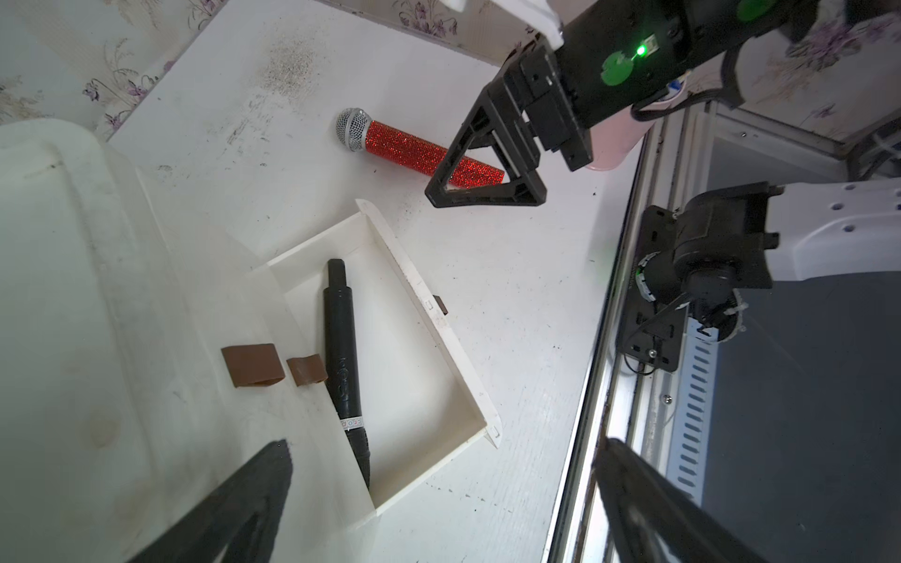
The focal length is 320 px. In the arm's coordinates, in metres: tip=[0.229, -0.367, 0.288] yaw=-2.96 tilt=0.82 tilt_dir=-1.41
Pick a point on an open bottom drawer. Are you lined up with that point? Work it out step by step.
Open bottom drawer: at (441, 336)
Where the gripper would land if it went straight down: (440, 415)
Gap right in the picture ~ 0.000 m
Gap up in the picture ~ 0.069 m
Picture right, in the arm's axes = (cos(yaw), sin(yaw)) = (cos(-2.96), sin(-2.96)) = (-0.984, -0.181)
Picture up, in the arm's axes = (-sin(yaw), cos(yaw)) = (0.181, -0.984)
Move = gap right * picture right + gap up * picture up = 0.000 * (-0.984, -0.181) + 0.069 * (0.181, -0.984) = (0.012, -0.068) m
Goal = tip + move = (0.229, -0.367) + (0.012, -0.068) = (0.241, -0.435) m
Distance to move = sqrt(0.012**2 + (-0.068)**2) = 0.069 m
Lined up (within 0.02 m)? 0.069 >= 0.02, so no
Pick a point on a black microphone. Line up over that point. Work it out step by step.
Black microphone: at (344, 361)
Where the gripper would land if it went straight down: (440, 415)
Gap right in the picture ~ -0.100 m
Gap up in the picture ~ 0.050 m
Picture right, in the arm's axes = (cos(yaw), sin(yaw)) = (cos(-2.96), sin(-2.96)) = (-0.984, -0.181)
Picture up, in the arm's axes = (-sin(yaw), cos(yaw)) = (0.181, -0.984)
Move = gap right * picture right + gap up * picture up = -0.100 * (-0.984, -0.181) + 0.050 * (0.181, -0.984) = (0.107, -0.031) m
Goal = tip + move = (0.229, -0.367) + (0.107, -0.031) = (0.336, -0.398) m
Distance to move = sqrt(0.107**2 + (-0.031)**2) = 0.111 m
Already lined up (within 0.02 m)? 0.111 >= 0.02, so no
